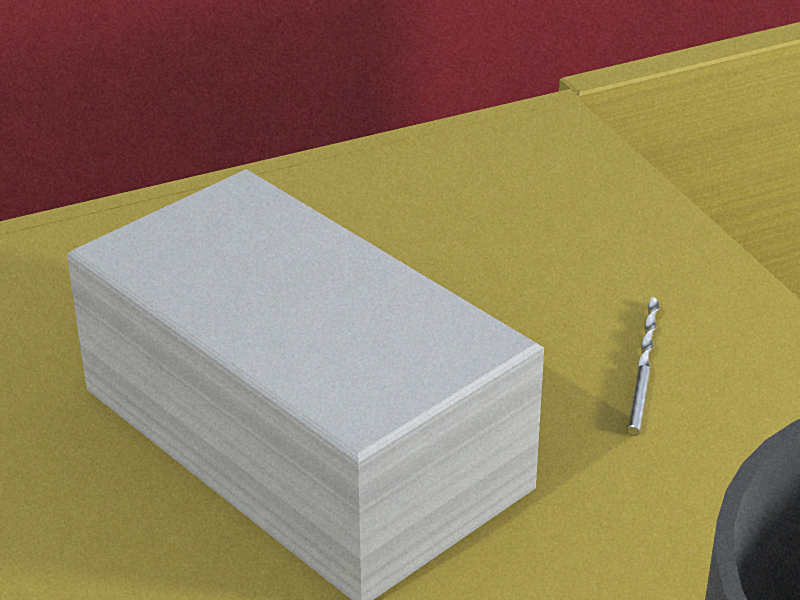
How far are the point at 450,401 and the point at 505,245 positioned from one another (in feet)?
0.472

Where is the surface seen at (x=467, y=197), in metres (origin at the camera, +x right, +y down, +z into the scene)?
(0.022, -0.033, 0.544)

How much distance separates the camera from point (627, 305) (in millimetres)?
496

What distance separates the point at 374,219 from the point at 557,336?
82 mm

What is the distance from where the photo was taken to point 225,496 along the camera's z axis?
0.426m

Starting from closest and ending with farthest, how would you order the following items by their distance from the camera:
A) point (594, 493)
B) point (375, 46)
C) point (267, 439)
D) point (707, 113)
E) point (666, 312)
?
point (267, 439) < point (594, 493) < point (666, 312) < point (707, 113) < point (375, 46)

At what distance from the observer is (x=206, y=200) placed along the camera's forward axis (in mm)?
454

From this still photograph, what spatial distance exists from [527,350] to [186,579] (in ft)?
0.327

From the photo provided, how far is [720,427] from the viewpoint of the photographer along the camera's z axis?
451 millimetres

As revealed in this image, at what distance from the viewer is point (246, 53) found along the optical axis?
108.3 cm

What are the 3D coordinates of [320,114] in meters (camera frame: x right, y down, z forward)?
(-0.054, -0.126, 1.137)

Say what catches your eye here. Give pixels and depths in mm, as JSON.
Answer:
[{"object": "block", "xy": [310, 378], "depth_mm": 391}]

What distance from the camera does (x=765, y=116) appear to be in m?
0.647

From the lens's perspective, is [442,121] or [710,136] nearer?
[442,121]

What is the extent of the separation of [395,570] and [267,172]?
7.71 inches

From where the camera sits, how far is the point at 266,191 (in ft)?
1.501

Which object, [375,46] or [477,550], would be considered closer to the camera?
[477,550]

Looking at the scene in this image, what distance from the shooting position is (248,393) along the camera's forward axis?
39.3cm
